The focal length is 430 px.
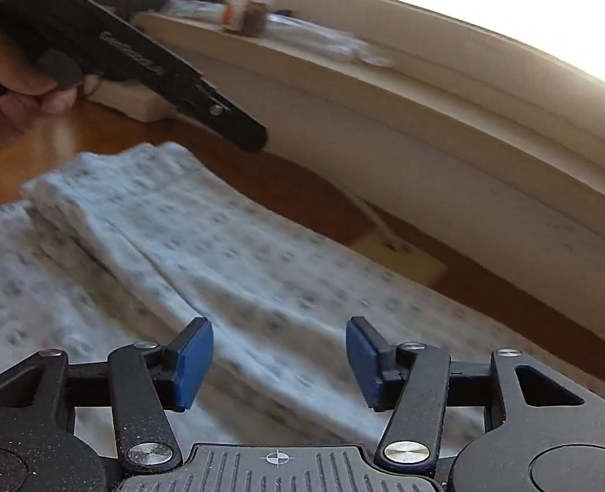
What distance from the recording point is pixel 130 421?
0.213ft

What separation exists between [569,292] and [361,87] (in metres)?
0.234

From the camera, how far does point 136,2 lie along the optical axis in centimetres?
42.8

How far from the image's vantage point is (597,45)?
0.940ft

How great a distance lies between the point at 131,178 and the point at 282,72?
164 mm

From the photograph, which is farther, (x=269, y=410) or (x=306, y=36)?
(x=306, y=36)

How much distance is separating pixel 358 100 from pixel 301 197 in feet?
0.307

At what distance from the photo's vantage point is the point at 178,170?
31.6 cm

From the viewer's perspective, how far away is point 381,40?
39.3 cm

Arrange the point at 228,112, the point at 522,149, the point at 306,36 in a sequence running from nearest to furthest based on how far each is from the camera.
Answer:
the point at 228,112
the point at 522,149
the point at 306,36

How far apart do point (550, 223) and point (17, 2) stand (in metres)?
0.363

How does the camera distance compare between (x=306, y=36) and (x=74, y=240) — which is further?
(x=306, y=36)

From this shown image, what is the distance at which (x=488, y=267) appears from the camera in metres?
0.340

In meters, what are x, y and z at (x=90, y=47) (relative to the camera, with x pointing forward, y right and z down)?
(0.154, -0.089, -0.083)

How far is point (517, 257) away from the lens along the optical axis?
1.060ft

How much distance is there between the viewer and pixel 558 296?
1.017ft

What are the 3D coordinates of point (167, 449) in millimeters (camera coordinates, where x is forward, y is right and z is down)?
(59, -20, 31)

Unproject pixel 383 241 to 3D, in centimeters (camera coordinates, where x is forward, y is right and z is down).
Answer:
(33.9, 6.3, -0.3)

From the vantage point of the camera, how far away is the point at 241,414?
183 mm

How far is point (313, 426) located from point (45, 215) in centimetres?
20.0

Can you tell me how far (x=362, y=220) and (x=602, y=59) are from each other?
26.4cm

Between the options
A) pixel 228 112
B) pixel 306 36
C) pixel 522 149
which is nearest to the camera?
pixel 228 112

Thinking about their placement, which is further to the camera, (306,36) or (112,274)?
(306,36)
